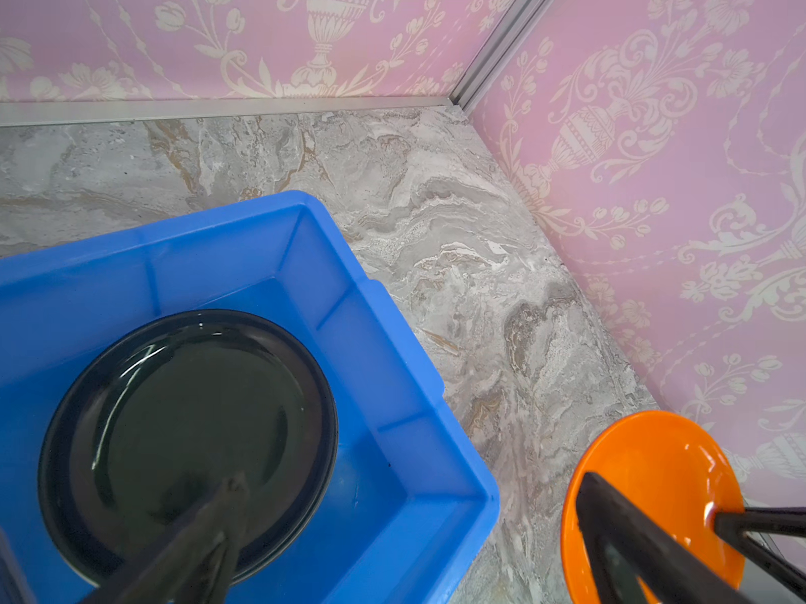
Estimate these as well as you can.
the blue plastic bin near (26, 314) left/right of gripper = Left
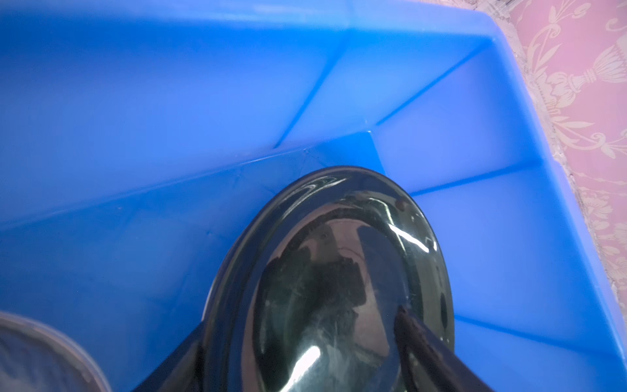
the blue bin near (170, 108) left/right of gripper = Left
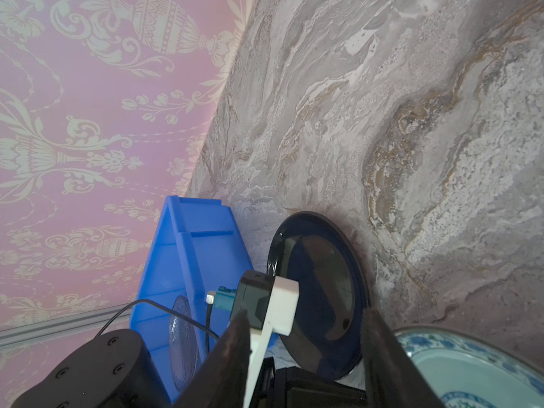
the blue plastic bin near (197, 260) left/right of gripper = Left
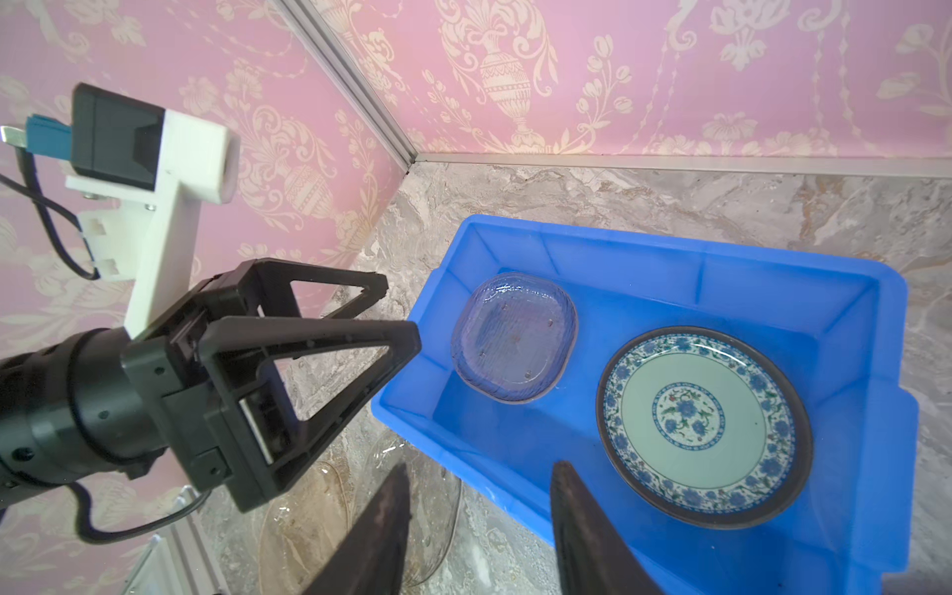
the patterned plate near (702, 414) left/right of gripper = Right
